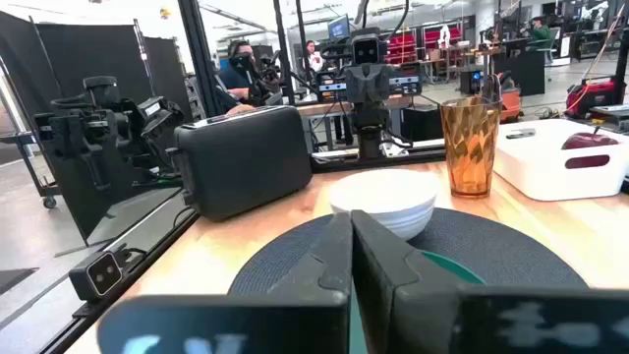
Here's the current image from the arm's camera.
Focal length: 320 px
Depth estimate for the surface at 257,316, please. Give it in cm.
3.4
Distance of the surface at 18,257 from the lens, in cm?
270.3
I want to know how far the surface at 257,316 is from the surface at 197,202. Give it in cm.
57.8
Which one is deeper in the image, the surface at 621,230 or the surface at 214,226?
surface at 214,226
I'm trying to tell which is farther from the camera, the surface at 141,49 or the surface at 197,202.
surface at 141,49
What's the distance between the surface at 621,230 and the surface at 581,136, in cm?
16.9
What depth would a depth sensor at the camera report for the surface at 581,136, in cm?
49.0
